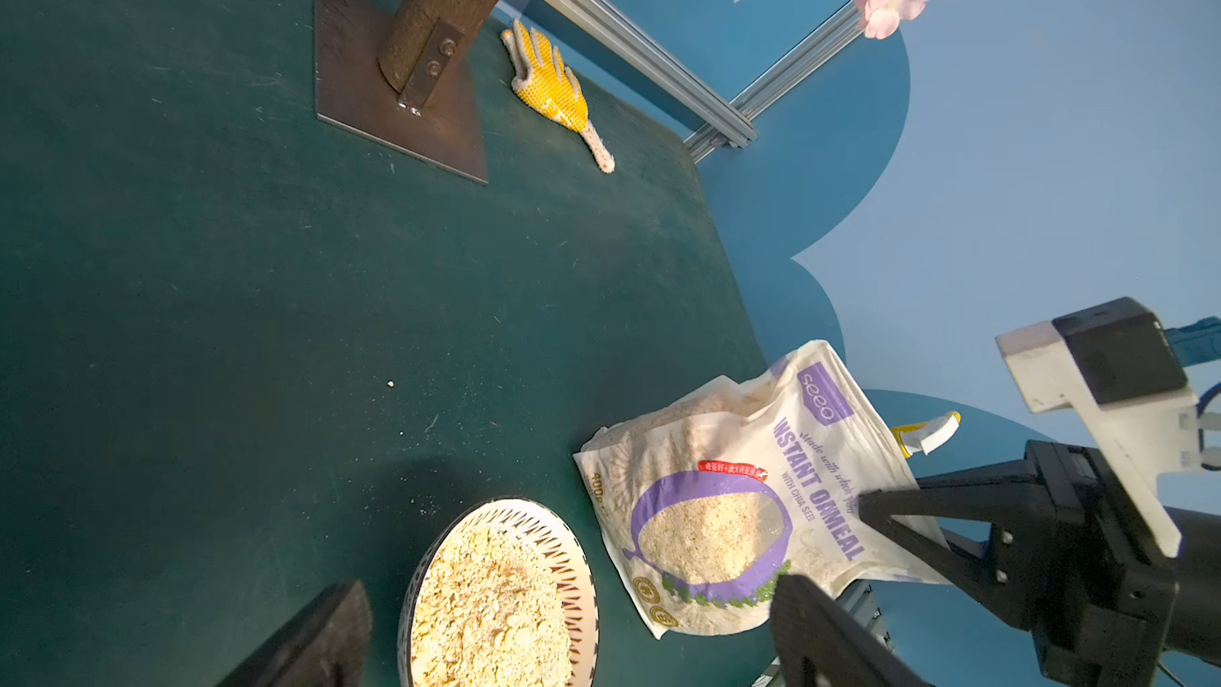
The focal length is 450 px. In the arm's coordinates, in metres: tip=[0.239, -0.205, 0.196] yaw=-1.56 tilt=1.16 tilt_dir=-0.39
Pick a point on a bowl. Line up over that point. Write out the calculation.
Bowl: pixel (522, 517)
Where the gripper would land: (308, 605)
Error right in the picture ≈ 0.088 m
Error up in the picture ≈ 0.040 m
Picture right, in the arm's axes = (cos(yaw), sin(yaw)) = (cos(-1.56), sin(-1.56)) = (0.011, -1.000)
Picture up, in the arm's axes = (-sin(yaw), cos(yaw)) = (1.000, 0.011)
Move = error right × picture right + error up × picture up = 0.088 × (0.011, -1.000) + 0.040 × (1.000, 0.011) = (0.041, -0.088) m
Goal = tip + move = (0.239, -0.205) + (0.041, -0.088) = (0.280, -0.293) m
Length of the move = √(0.041² + (-0.088)²) = 0.097 m
Lined up to begin with (within 0.02 m)? 0.097 ≥ 0.02, so no
